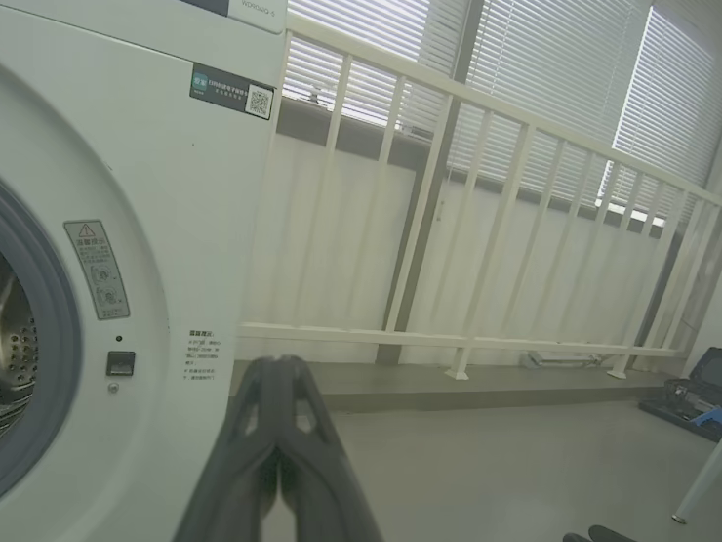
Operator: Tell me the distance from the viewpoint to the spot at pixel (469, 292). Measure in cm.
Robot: It's about 185.6 cm away.
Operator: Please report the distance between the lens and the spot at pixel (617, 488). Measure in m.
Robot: I'd estimate 1.410 m.
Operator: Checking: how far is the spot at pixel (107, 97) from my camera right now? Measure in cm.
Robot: About 31.4 cm from the camera.
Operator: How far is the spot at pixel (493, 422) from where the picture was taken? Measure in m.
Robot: About 1.699 m from the camera.
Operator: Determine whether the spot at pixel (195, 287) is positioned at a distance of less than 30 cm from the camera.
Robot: no
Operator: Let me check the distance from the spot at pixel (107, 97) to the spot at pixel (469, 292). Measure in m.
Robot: Roughly 1.658 m.
